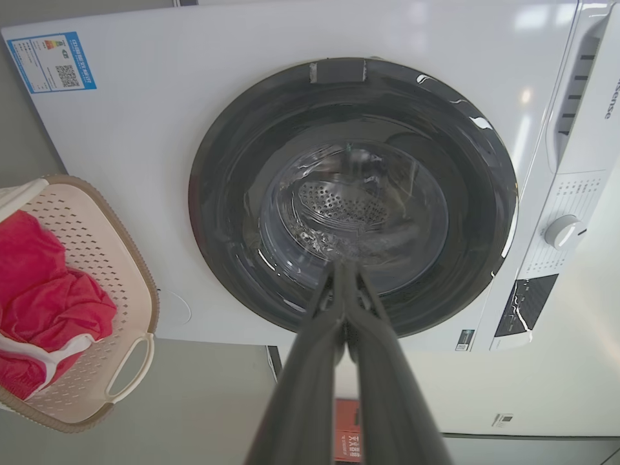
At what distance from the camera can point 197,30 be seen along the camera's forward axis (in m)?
0.375

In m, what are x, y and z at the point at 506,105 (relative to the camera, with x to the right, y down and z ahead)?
(0.241, -0.157, 0.353)

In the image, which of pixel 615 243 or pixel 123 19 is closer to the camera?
pixel 123 19

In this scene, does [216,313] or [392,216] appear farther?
[216,313]

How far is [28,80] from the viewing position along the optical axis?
1.511 ft

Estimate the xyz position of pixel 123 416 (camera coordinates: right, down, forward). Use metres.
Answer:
(-0.382, 0.379, 0.685)

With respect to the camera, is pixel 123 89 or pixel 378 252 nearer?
pixel 123 89

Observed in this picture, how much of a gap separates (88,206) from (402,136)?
430mm

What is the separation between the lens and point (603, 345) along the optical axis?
637mm

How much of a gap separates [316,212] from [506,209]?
28.4cm

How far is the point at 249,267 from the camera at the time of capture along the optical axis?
1.815 feet

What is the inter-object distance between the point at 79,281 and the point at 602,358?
1083 mm

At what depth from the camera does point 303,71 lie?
1.158 feet

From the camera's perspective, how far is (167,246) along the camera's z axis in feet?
1.909

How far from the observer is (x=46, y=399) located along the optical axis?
446mm

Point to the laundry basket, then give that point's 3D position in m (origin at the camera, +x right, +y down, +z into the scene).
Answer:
(101, 259), at (-0.322, 0.041, 0.522)

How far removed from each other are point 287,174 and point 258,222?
98 millimetres

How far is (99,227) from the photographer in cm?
48.0
